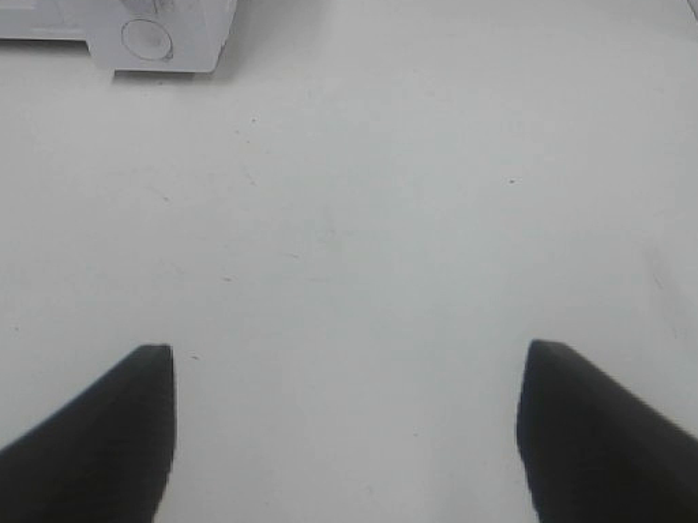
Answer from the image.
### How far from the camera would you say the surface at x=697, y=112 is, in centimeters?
51.2 centimeters

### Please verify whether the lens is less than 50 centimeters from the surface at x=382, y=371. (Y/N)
Y

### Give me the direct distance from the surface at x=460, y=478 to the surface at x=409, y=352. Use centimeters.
7.3 centimeters

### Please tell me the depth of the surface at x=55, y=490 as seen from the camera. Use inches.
3.0 inches

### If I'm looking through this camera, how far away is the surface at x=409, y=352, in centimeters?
39.3 centimeters

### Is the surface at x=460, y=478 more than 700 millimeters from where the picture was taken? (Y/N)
N

